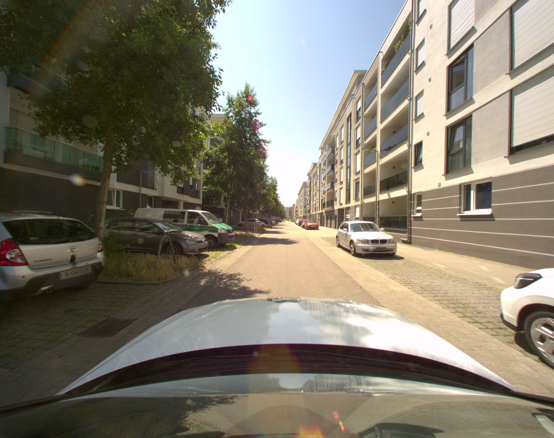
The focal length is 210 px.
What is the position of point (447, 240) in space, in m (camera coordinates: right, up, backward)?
(7.73, -1.05, -9.59)

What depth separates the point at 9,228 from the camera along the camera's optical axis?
10.1 ft

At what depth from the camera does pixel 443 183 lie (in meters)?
9.90

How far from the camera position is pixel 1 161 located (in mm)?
7588

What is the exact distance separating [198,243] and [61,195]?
767 centimetres

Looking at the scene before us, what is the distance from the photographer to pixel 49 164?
28.7 feet

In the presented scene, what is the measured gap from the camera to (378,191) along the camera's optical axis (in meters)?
17.0

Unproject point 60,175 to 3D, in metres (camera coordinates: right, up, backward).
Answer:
(-10.20, 1.94, -9.60)

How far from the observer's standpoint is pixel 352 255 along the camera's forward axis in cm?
865

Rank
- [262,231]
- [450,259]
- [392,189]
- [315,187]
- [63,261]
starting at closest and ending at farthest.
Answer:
[63,261], [450,259], [392,189], [262,231], [315,187]

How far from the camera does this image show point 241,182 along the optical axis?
678 inches

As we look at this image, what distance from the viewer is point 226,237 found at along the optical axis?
10357 millimetres

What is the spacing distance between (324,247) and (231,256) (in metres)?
4.84

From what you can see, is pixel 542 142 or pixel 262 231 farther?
pixel 262 231

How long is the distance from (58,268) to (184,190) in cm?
1826

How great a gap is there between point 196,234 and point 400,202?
51.1 ft

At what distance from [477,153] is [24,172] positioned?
59.1ft

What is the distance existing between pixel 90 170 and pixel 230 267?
9.70 meters

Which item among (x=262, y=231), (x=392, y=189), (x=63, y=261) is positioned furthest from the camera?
(x=262, y=231)

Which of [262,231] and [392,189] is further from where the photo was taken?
[262,231]

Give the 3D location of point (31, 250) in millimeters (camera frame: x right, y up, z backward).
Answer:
(-3748, -490, -3112)

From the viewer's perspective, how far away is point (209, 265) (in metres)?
7.02

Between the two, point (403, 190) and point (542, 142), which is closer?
point (542, 142)
